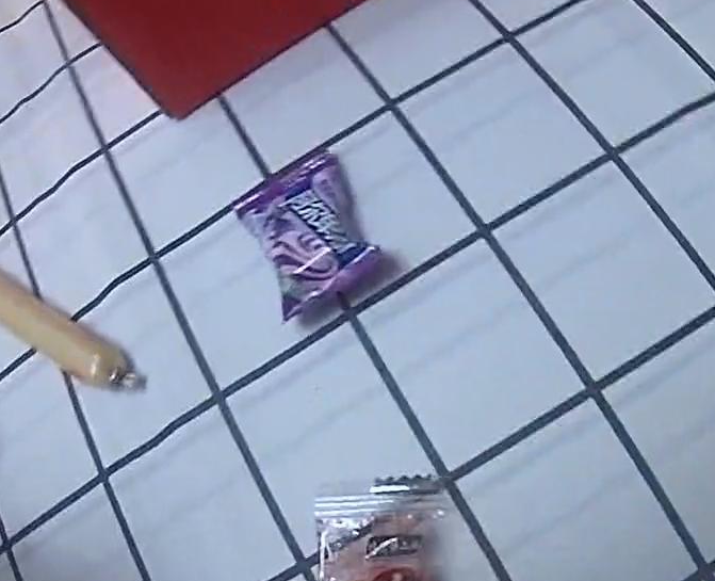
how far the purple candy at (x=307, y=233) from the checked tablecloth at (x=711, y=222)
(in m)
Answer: 0.097 m
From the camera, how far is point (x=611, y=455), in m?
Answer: 0.162 m
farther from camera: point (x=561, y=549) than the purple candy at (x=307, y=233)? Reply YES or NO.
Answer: NO
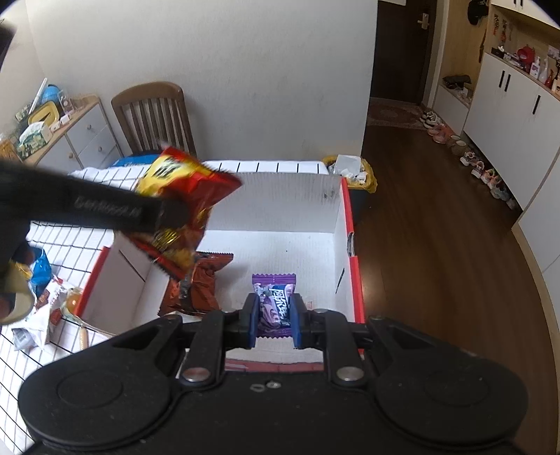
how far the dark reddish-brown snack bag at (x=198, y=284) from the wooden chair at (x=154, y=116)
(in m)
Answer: 1.094 m
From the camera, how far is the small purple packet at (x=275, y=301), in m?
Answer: 0.140 m
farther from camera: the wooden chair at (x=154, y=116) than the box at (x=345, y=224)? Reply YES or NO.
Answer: YES
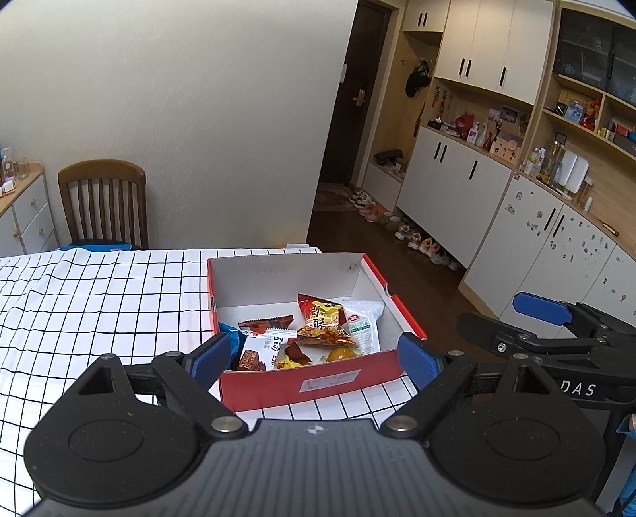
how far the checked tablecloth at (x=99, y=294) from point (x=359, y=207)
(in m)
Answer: 2.572 m
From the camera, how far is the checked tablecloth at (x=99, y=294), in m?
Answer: 0.454 m
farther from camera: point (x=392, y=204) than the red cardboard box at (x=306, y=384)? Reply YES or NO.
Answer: YES
